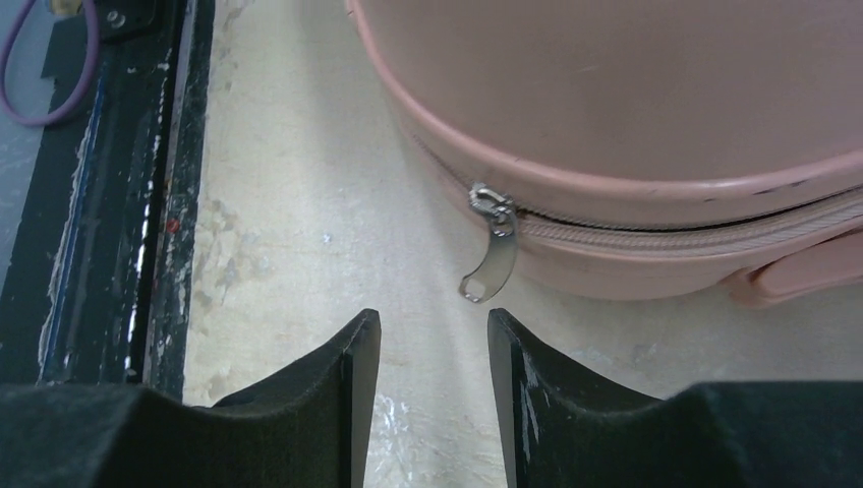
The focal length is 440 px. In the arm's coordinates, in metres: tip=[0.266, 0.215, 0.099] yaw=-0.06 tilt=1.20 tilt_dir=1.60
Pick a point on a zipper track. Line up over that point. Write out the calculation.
Zipper track: pixel (741, 236)
Spot straight below the gripper: (474, 394)
Gap right in the picture ≈ 0.088 m
Gap up in the picture ≈ 0.017 m
Picture right, in the arm's axes = (cos(yaw), sin(yaw)) = (cos(-0.06), sin(-0.06)) = (0.998, -0.060)
Picture up, in the arm's axes = (-sin(yaw), cos(yaw)) = (0.060, 0.998)
Move = gap right × picture right + gap up × picture up = 0.088 × (0.998, -0.060) + 0.017 × (0.060, 0.998) = (0.089, 0.012) m
Target = tip + move = (0.266, 0.215) + (0.089, 0.012) = (0.355, 0.227) m
Length of the move = √(0.089² + 0.012²) = 0.090 m
Lined up to begin with (within 0.02 m)? 0.090 ≥ 0.02, so no
